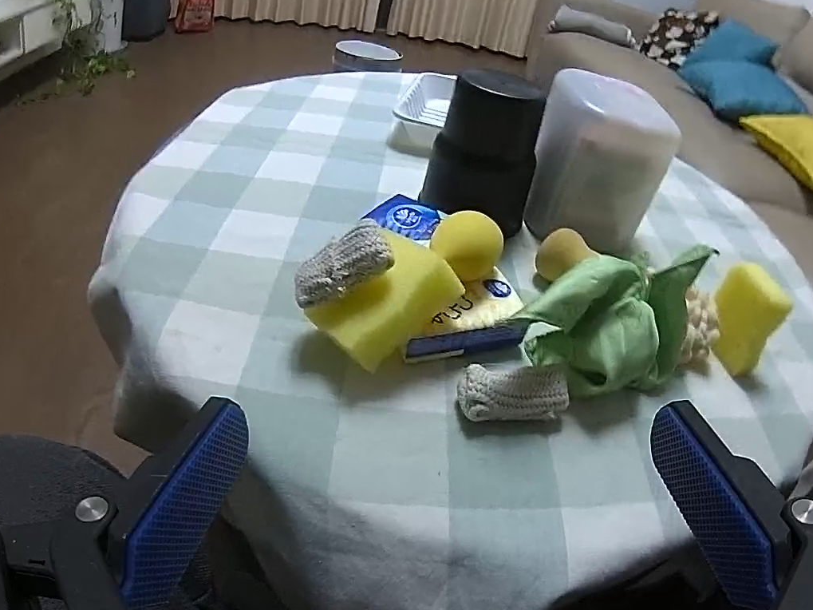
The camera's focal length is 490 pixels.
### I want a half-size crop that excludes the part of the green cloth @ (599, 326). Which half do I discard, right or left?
right

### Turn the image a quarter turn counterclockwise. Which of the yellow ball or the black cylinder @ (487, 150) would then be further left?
the black cylinder

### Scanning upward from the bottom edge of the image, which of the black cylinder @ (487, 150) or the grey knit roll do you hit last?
the black cylinder

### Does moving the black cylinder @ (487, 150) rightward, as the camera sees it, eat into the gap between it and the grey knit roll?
no

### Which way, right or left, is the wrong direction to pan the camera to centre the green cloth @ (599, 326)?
left

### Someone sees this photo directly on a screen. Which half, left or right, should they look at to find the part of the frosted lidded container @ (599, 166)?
right

